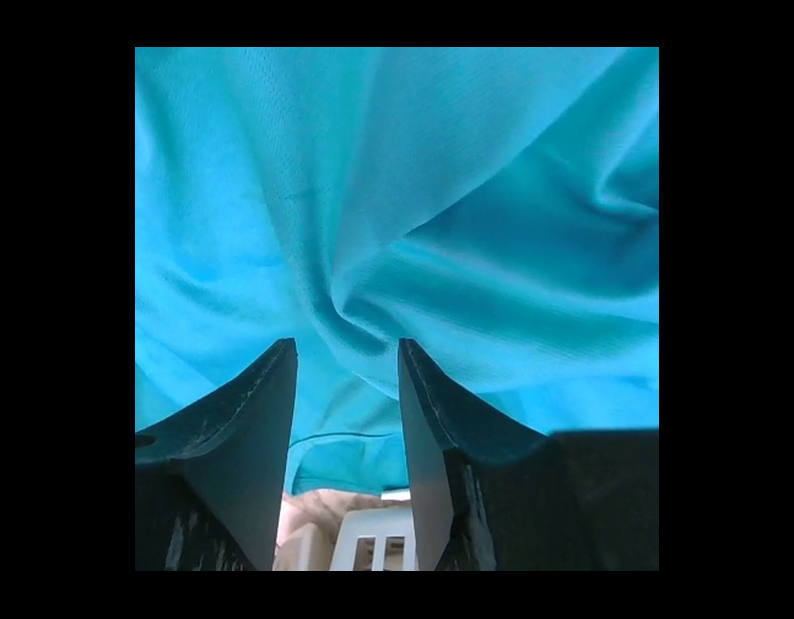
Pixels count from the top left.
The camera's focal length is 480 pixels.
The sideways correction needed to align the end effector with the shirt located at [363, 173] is 6 millimeters to the right.
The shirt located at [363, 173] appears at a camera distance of 170 millimeters.
